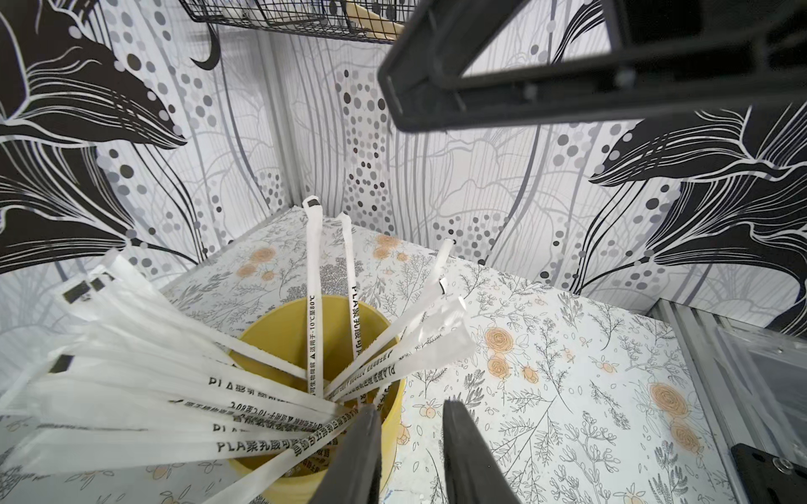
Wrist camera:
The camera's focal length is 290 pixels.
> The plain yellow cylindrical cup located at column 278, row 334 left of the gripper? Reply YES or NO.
YES
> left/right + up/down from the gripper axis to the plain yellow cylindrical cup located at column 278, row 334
3.8 inches left, 2.3 inches down.
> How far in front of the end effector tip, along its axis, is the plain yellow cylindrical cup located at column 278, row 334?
4.0 inches forward.
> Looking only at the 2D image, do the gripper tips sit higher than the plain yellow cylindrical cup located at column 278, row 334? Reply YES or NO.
NO.
